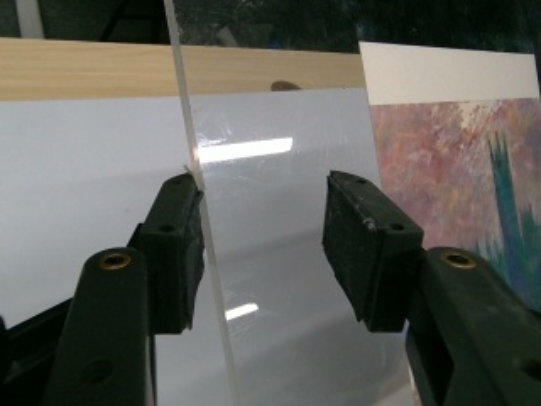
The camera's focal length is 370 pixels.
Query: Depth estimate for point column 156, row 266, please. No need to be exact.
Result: ~8 centimeters
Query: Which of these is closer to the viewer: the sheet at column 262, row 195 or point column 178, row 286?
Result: Point column 178, row 286
